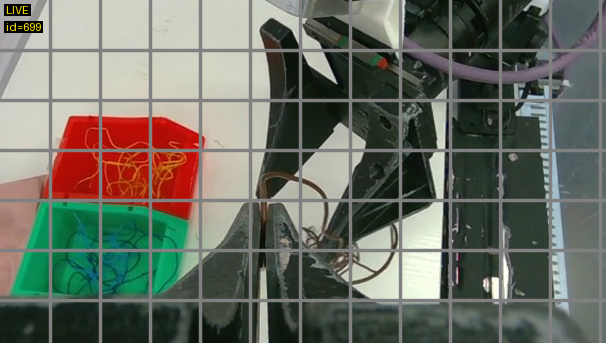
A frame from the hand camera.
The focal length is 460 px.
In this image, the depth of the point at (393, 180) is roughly 10.3 inches.
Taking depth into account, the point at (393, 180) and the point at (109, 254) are 18.1 inches apart.
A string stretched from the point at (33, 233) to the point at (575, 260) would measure 25.3 inches.
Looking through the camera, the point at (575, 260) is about 21.6 inches away.
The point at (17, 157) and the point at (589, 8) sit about 34.8 inches from each other.
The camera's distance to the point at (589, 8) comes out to 26.8 inches.
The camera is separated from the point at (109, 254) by 23.2 inches.
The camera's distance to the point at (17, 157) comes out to 26.3 inches.
